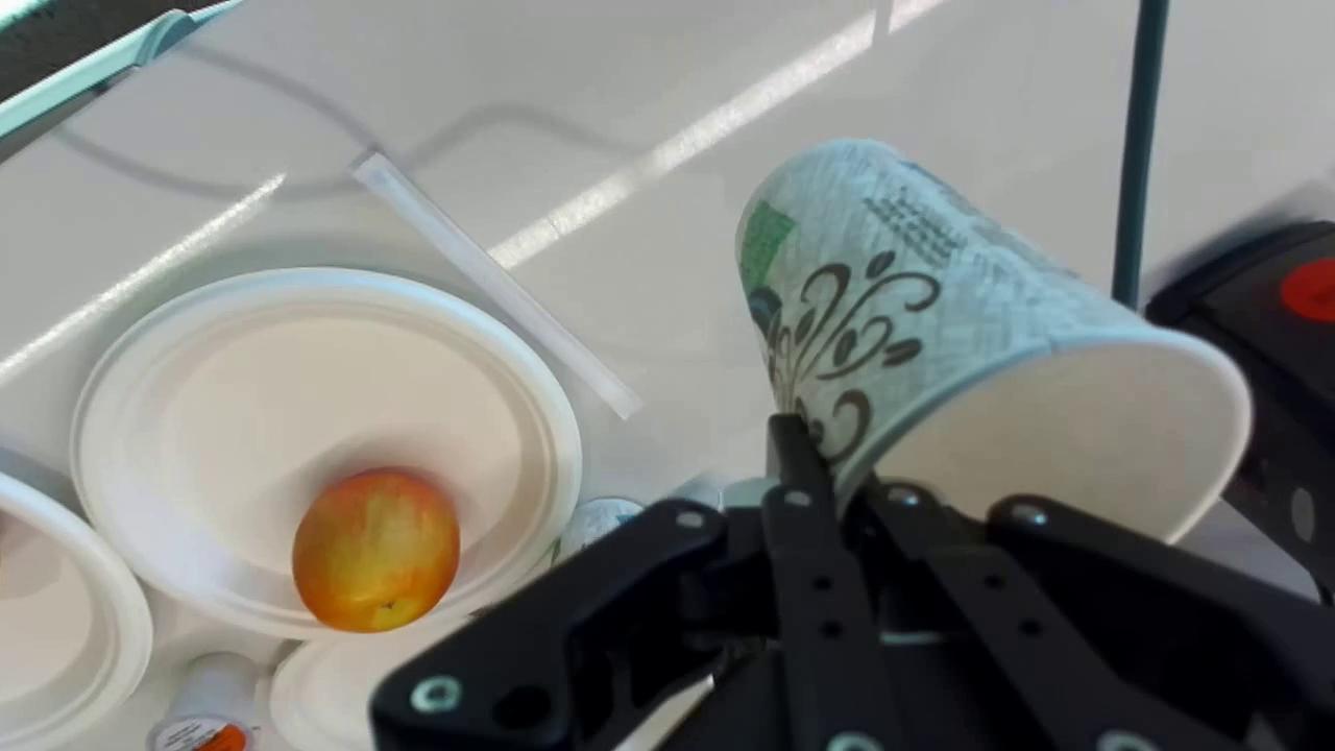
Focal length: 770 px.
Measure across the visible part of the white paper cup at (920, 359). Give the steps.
Real span ≈ 12.1 cm
Endpoints: (739, 248), (1190, 525)
Span in the image = √((1190 - 739)² + (525 - 248)²) = 529 px
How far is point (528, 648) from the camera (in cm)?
9.2
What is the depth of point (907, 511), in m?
0.124
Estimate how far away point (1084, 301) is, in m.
0.128
